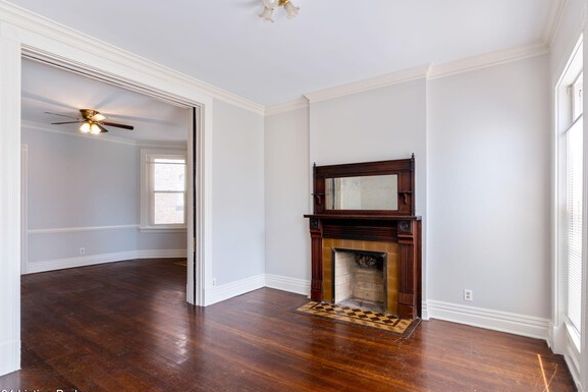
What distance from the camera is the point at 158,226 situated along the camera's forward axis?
23.0ft

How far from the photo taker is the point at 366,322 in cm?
317

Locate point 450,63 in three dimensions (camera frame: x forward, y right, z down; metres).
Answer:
(3.13, 1.62, -1.36)

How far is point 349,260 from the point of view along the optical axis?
394cm

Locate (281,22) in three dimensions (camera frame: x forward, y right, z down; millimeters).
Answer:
(2456, -93, -1375)

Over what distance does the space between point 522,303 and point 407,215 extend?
1296 millimetres

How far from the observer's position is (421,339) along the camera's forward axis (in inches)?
109

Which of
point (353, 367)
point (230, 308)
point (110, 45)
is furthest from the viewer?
point (230, 308)

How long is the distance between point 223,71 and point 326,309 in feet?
9.61

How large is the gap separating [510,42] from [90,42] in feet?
12.1

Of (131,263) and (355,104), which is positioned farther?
(131,263)

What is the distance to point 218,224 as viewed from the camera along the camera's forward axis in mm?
3955

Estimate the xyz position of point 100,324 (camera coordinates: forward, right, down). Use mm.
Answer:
(3228, -1987, 1323)

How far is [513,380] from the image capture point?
2103 millimetres

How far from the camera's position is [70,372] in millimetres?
2326

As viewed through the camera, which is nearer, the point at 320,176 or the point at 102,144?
the point at 320,176

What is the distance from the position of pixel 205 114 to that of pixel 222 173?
76cm

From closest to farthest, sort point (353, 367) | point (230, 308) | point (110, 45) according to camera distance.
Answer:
point (353, 367), point (110, 45), point (230, 308)

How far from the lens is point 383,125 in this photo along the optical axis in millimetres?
3536

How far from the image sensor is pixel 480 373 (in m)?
2.20

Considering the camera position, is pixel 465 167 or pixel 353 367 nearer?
pixel 353 367

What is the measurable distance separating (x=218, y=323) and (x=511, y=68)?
3.81 metres

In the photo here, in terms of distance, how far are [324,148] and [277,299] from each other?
6.73 ft
